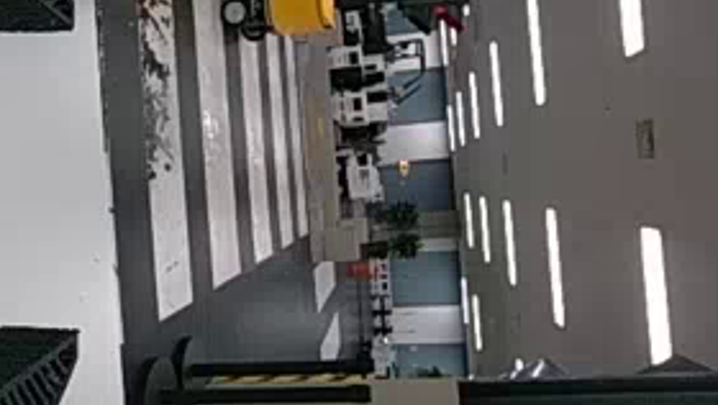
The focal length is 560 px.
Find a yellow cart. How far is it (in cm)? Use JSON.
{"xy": [288, 8], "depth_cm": 368.5}
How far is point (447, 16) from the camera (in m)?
6.214
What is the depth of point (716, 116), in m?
2.847
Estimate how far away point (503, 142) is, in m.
8.137
